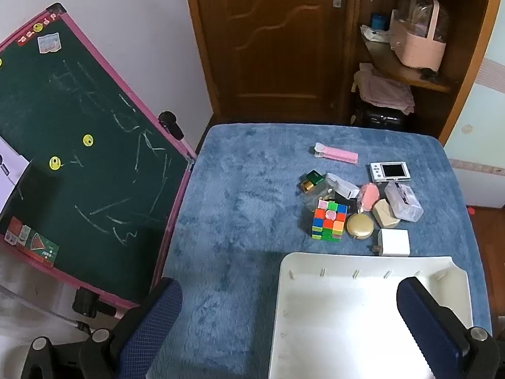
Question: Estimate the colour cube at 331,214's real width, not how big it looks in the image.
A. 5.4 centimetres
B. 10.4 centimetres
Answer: A.

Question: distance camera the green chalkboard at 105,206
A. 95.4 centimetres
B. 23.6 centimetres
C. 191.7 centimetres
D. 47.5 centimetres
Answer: D.

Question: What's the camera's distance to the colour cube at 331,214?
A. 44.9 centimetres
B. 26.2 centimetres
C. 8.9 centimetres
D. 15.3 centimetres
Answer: A.

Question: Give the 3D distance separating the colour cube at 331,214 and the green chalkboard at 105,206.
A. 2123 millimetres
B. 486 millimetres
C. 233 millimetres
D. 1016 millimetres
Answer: B.

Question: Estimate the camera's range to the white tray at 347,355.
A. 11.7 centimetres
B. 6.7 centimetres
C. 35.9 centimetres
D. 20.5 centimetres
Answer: C.

